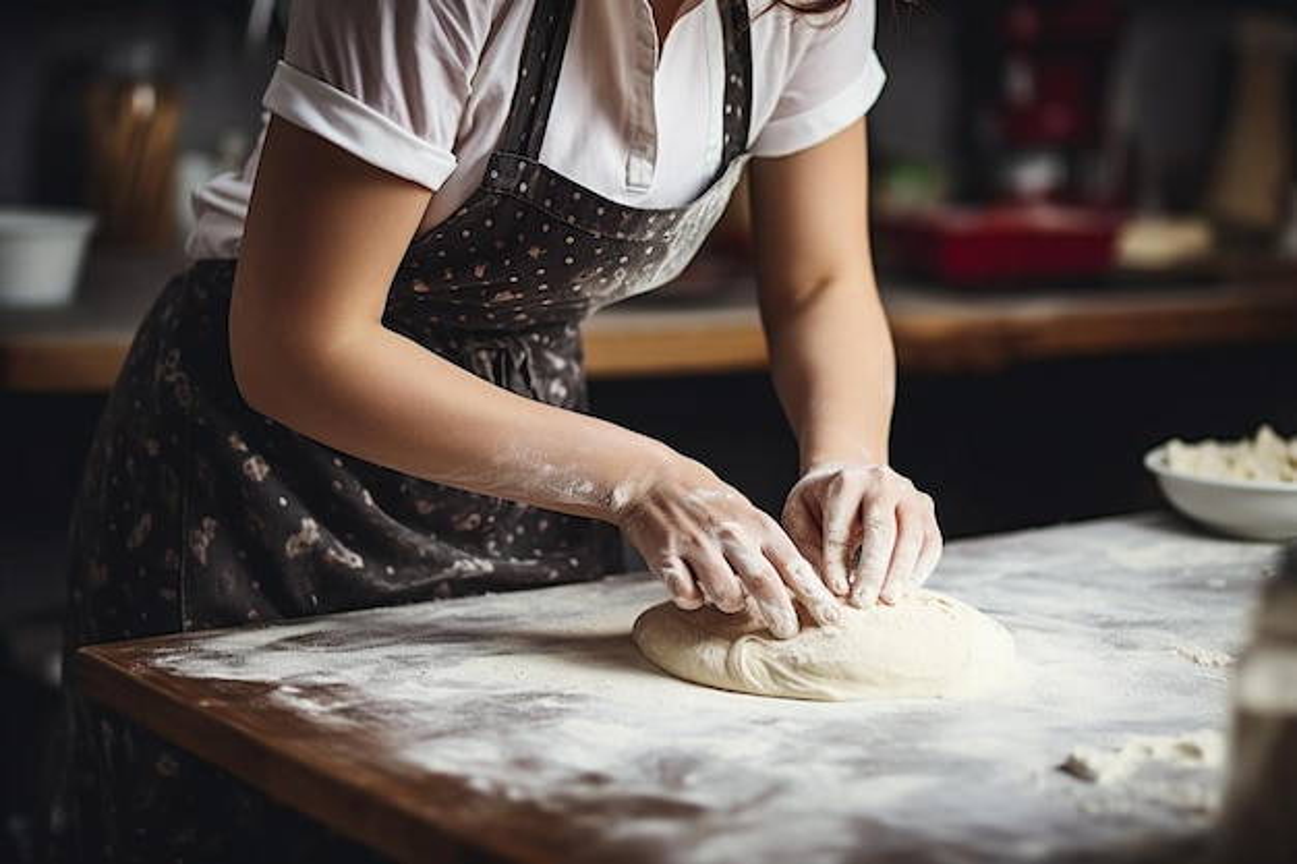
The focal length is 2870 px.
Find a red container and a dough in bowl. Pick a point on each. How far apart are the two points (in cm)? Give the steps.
Red container: at (999, 243), depth ~ 351.2 cm
Dough in bowl: at (836, 653), depth ~ 187.8 cm
Gap in the image plane ~ 48.5 cm
Depth gap = 351.2 - 187.8 = 163.4 cm
Total distance = sqrt(gap in the image plane**2 + depth gap**2) = sqrt(48.5**2 + 163.4**2) = 170.4 cm
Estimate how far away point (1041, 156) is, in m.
4.251
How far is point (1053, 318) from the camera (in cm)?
332.0
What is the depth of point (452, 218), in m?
2.025
